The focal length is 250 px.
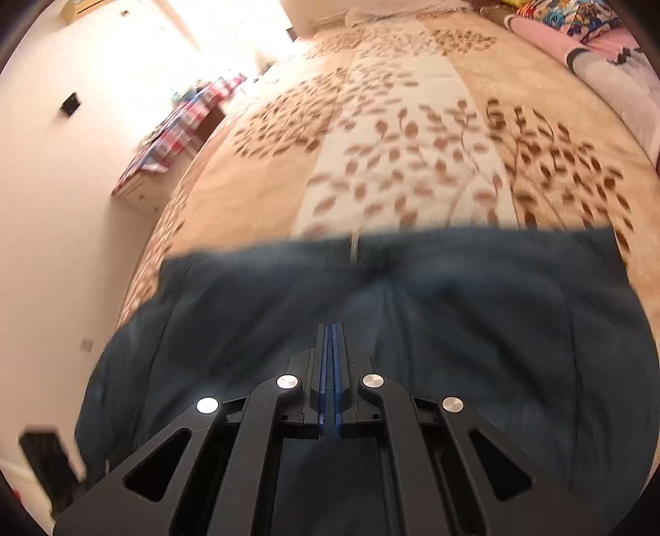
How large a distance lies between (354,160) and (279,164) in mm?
133

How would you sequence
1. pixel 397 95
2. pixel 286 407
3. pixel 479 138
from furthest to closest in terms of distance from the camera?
pixel 397 95, pixel 479 138, pixel 286 407

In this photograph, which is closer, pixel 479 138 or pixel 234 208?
pixel 479 138

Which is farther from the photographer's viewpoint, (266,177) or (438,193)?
(266,177)

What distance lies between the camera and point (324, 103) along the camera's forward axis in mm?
429

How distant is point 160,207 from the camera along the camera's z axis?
1.294 m

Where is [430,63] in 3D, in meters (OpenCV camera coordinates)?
(0.219, -0.447, 0.380)

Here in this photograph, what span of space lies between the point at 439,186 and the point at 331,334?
0.210m

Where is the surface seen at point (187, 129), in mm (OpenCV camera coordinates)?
(-834, -841, 1171)

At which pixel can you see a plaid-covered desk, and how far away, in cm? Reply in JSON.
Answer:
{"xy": [181, 123], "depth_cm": 112.4}

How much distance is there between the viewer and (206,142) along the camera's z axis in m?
0.633

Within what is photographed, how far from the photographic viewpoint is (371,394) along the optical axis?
7.3 centimetres

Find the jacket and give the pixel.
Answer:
(474, 330)

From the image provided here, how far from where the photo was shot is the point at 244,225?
1.113ft

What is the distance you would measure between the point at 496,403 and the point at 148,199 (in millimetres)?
1701

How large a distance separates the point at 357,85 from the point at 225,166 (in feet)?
1.061

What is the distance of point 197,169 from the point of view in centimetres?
55.3

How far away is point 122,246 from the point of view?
4.093 ft

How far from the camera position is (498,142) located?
0.772ft
